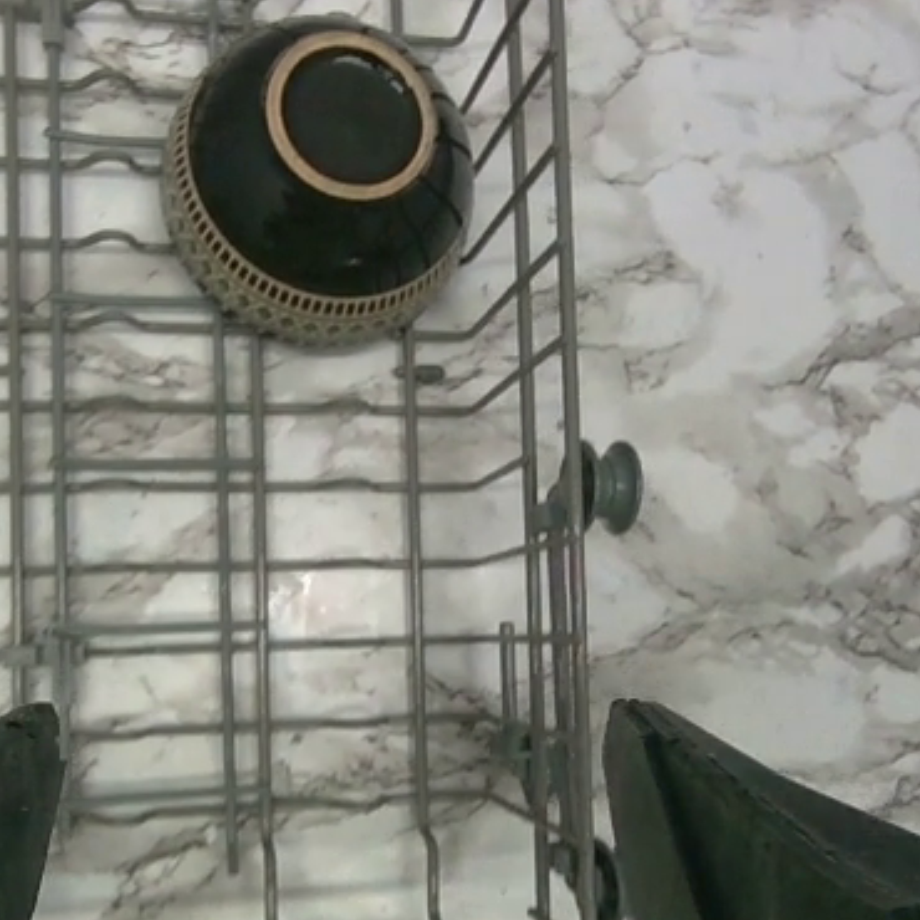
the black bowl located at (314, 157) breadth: 103 mm.
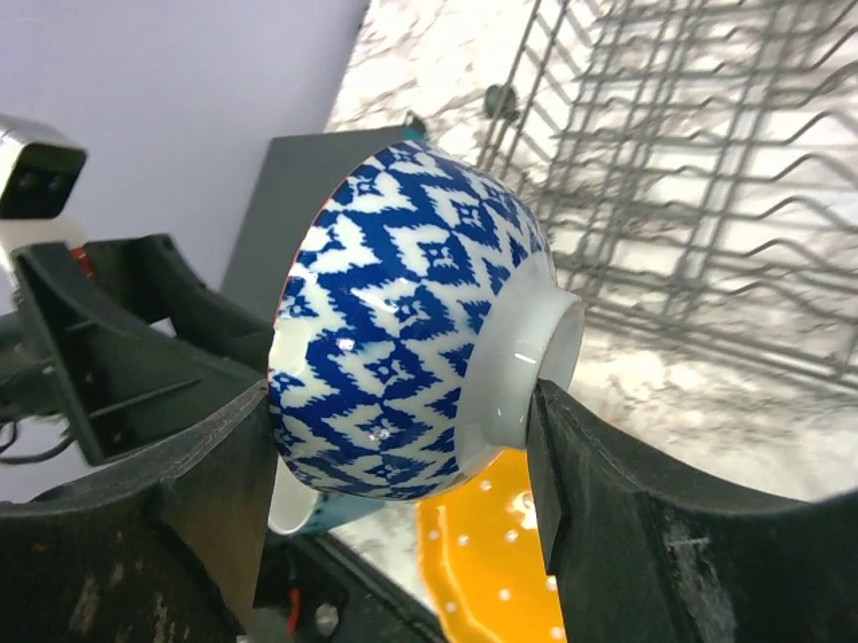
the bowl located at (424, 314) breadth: 68 mm.
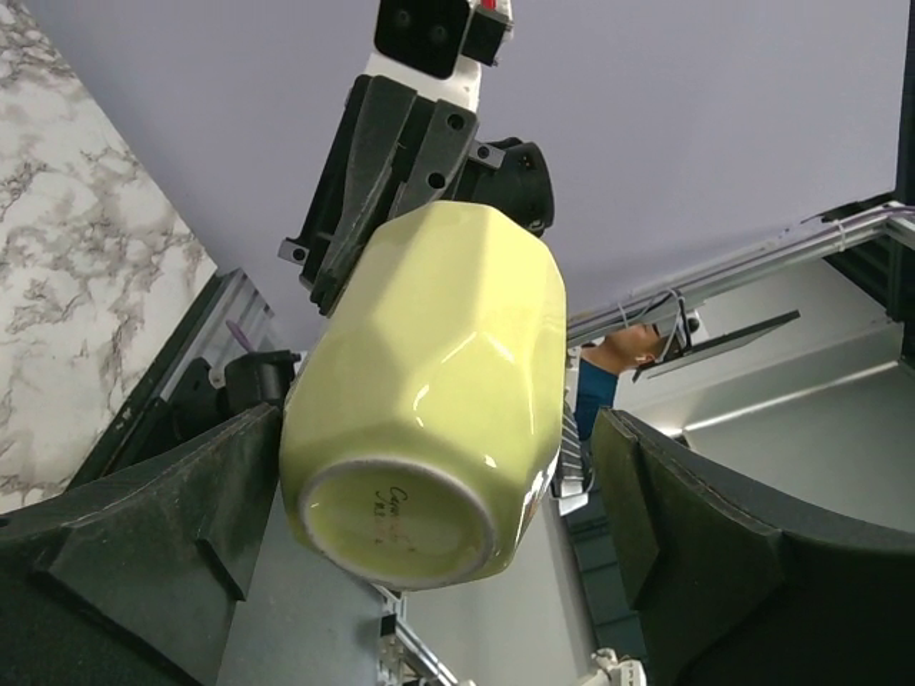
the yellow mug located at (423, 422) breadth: 69 mm.
